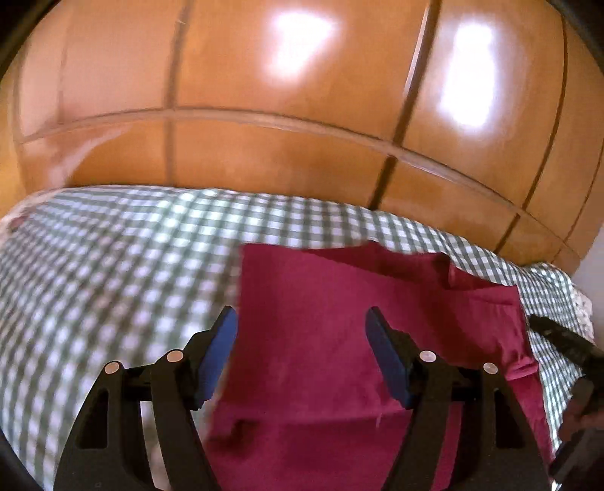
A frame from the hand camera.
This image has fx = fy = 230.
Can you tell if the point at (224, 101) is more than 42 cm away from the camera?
no
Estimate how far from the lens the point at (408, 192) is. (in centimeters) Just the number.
38.2
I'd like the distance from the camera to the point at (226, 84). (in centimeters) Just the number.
27.7
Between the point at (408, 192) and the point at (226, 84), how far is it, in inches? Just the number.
14.2
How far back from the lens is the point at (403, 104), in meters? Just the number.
0.288
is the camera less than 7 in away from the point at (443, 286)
no
